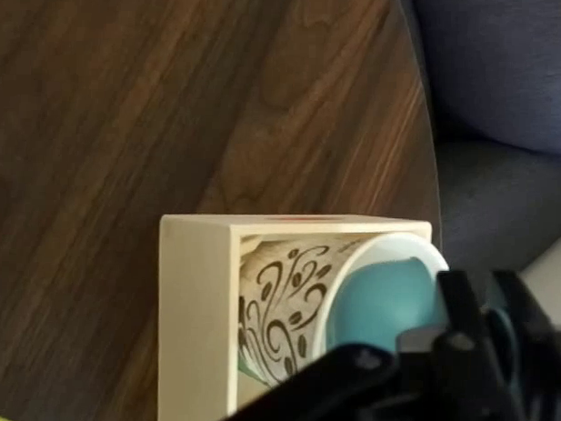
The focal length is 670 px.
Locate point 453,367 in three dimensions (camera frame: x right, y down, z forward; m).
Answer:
(0.030, 0.028, 0.114)

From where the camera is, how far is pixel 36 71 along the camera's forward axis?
29.8cm

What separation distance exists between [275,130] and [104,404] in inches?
6.56

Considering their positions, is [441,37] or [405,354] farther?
[441,37]

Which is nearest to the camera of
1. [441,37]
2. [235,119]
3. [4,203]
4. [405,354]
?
[405,354]

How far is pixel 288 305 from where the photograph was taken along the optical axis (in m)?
0.264

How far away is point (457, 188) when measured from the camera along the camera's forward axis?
126.1cm

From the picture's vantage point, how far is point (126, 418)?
331mm

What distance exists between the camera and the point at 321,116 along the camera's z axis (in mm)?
396

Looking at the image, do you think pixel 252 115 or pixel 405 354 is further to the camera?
pixel 252 115

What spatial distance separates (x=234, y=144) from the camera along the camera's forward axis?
1.180 feet

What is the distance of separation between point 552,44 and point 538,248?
1.480 feet

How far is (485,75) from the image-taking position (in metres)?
1.323

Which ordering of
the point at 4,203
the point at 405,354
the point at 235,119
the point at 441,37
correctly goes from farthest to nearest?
the point at 441,37, the point at 235,119, the point at 4,203, the point at 405,354

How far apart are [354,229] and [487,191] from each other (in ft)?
3.383

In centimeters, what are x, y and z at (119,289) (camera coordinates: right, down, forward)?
(-7.5, 3.8, 32.4)

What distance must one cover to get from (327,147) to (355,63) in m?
0.056

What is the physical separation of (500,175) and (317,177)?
1025 millimetres

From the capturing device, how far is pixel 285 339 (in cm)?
26.1

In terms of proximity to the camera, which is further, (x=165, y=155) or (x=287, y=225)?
(x=165, y=155)

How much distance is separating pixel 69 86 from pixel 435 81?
1193mm

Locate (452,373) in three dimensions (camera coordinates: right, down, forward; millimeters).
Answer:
(29, 28, 111)

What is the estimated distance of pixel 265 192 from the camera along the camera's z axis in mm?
374
